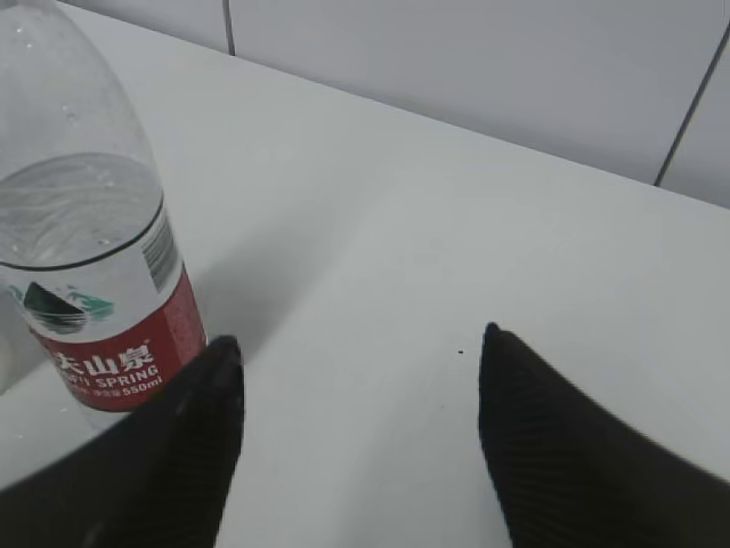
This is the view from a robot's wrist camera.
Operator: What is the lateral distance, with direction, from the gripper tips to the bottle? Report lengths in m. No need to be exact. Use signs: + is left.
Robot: +0.09
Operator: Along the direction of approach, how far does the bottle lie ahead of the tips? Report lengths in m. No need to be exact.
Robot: 0.07
